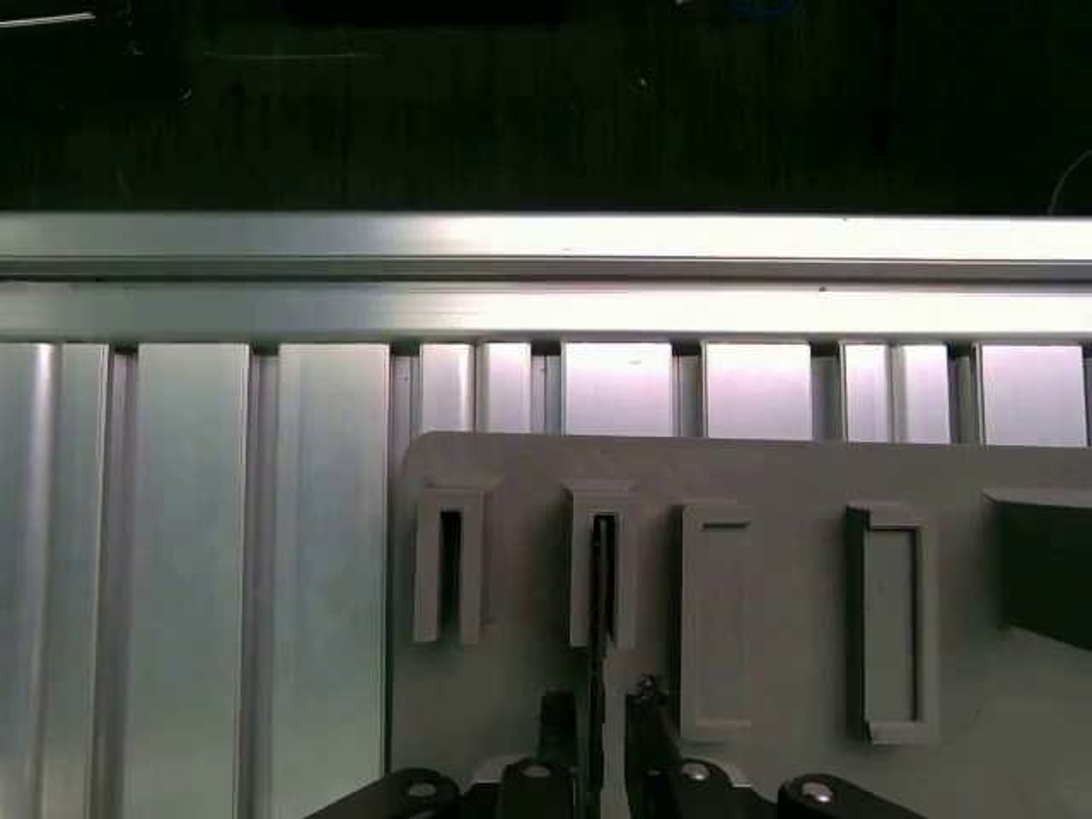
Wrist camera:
Length of the grey holder block at <893, 536> (longest side)?
(1) 1.3 cm
(2) 5.9 cm
(3) 2.7 cm

2

i need the depth for the grey holder block at <893, 536>
(1) 17.3 cm
(2) 10.8 cm
(3) 6.7 cm

1

